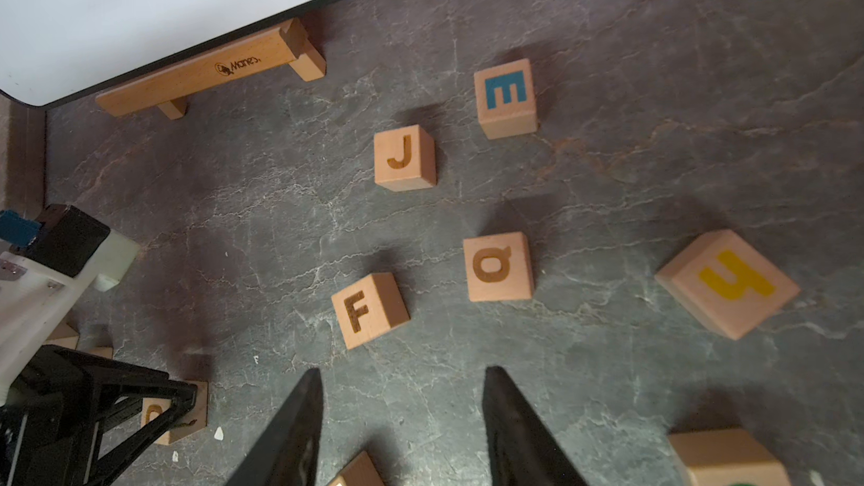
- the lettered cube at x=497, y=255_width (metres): 0.031
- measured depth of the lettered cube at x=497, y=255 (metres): 0.173
